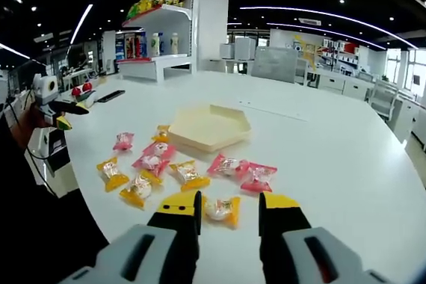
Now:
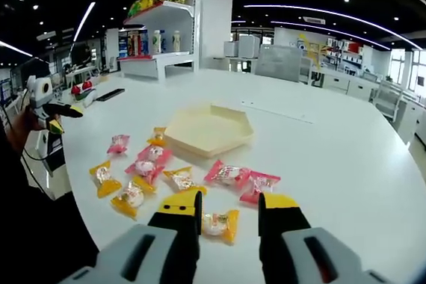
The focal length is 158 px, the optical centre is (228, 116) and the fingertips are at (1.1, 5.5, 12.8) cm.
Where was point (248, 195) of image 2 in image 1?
[248, 184]
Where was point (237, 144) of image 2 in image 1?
[236, 140]
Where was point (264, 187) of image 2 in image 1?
[263, 176]
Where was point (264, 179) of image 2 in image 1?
[262, 169]
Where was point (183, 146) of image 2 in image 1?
[186, 142]
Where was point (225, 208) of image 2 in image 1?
[227, 196]
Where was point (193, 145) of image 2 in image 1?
[196, 140]
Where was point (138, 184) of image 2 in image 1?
[146, 177]
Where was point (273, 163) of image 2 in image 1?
[271, 156]
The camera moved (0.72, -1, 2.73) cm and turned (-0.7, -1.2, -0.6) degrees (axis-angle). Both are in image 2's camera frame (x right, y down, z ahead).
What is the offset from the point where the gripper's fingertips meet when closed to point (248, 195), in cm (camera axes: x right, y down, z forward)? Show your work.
Match in image 1: (248, 184)
Lens distortion: too large to triangulate
Estimated depth ≈ 20.7 cm
Right of the camera ≈ 2.9 cm
Down from the camera ≈ 11.4 cm
From the fingertips = (right, down, depth) − fingertips = (2.9, 11.4, 20.7) − (1.1, 5.5, 12.8) = (1.8, 5.9, 7.9) cm
Would closing now pinch that exact spot? no
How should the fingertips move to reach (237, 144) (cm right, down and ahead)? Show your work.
Match in image 1: (236, 140)
Lens distortion: small
Without the rotation = (236, 140) rotated by (0.7, 1.2, 0.6) degrees = (239, 138)
Disparity in y = 138 − 144 = -6 px, too small to triangulate
Estimated depth ≈ 32.8 cm
Right of the camera = (x − centre x) × depth ÷ focal length = (237 − 228) × 32.8 ÷ 158 = 1.9 cm
Down from the camera = (y − centre y) × depth ÷ focal length = (144 − 116) × 32.8 ÷ 158 = 5.8 cm
From the fingertips = (right, down, depth) − fingertips = (1.9, 5.8, 32.8) − (1.1, 5.5, 12.8) = (0.8, 0.3, 20.0) cm
Would closing now pinch that exact spot? no
